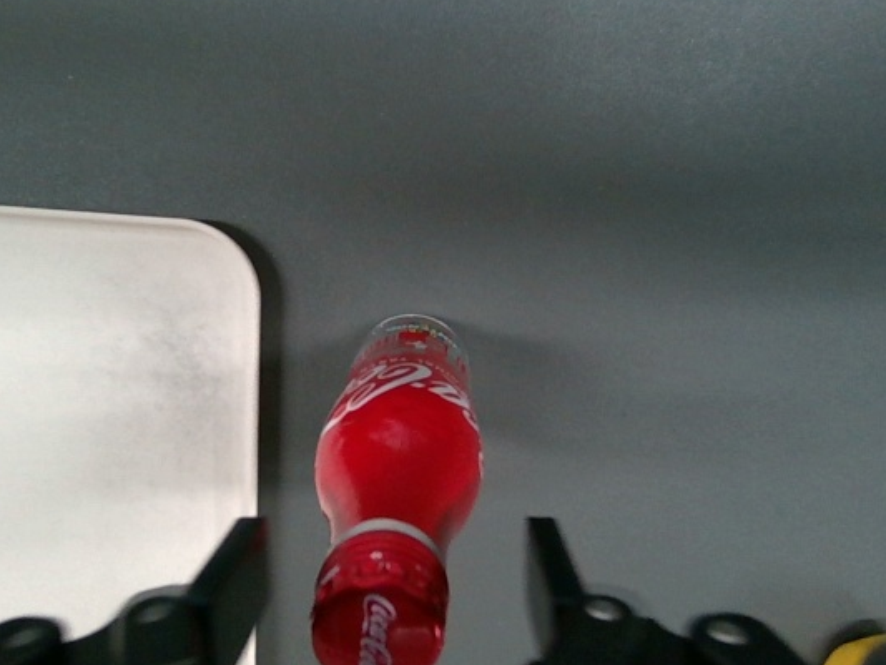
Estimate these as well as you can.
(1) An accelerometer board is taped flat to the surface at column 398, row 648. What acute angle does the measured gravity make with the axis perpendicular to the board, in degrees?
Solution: 7
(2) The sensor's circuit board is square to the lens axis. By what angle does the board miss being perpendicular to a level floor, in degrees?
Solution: 77
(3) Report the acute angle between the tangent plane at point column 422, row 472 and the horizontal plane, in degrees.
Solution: 66
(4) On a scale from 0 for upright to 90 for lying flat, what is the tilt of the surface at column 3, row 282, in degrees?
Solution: 90
